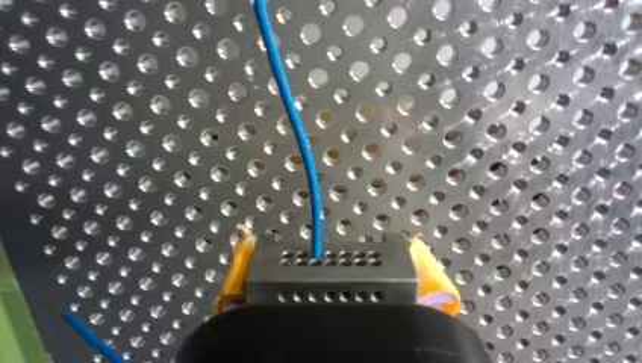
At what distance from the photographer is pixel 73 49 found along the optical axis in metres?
0.220

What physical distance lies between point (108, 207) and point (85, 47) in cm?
8.4

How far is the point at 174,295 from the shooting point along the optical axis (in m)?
0.270

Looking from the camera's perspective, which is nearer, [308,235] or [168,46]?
[168,46]

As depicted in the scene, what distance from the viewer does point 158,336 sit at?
282 mm

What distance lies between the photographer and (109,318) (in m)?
0.280

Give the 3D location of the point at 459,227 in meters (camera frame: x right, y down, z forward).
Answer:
(0.072, 0.018, 0.242)

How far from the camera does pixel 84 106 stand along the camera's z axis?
23.0cm

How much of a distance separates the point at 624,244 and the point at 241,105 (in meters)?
0.211

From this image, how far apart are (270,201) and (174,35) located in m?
0.094

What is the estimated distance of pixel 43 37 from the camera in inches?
8.61

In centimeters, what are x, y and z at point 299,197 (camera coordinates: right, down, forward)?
(-1.3, 0.2, 24.8)

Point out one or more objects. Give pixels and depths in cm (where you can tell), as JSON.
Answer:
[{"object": "small grey connector", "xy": [333, 276], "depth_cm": 10.6}, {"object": "blue cable", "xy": [303, 152]}]

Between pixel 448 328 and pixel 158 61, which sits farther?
pixel 158 61

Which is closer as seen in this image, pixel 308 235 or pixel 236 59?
pixel 236 59

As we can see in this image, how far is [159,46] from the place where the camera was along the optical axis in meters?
0.217

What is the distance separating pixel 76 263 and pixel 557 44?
0.916 feet

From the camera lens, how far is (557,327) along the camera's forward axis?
26.1 cm
